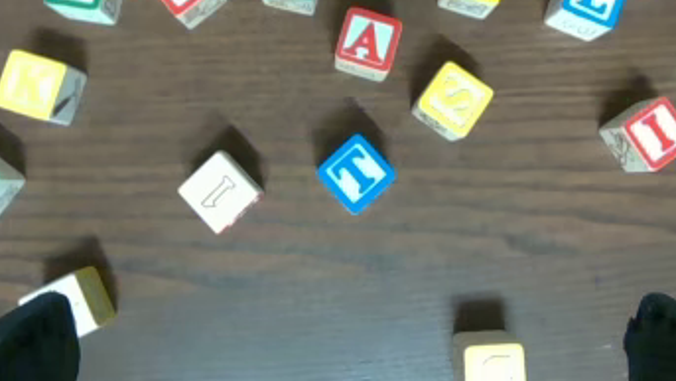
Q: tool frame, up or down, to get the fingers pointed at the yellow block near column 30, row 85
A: down
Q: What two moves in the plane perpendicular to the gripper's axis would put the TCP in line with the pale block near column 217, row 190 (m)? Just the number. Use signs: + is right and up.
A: -0.06, -0.11
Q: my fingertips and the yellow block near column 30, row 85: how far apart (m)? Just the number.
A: 0.28
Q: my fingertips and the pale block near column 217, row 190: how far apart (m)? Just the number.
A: 0.24
